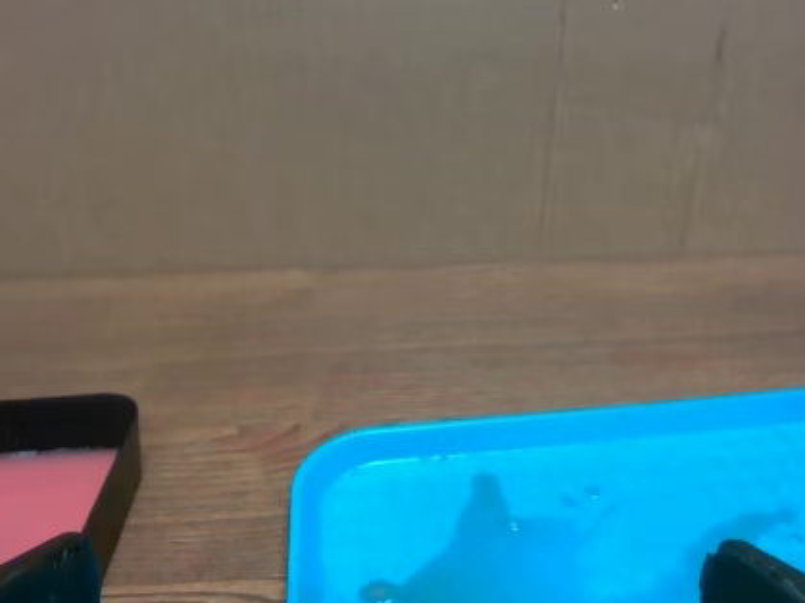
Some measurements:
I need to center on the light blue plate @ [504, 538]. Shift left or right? Right
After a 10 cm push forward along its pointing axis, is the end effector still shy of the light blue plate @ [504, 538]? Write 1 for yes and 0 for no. 1
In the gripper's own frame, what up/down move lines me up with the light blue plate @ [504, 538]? Down 15.2 cm
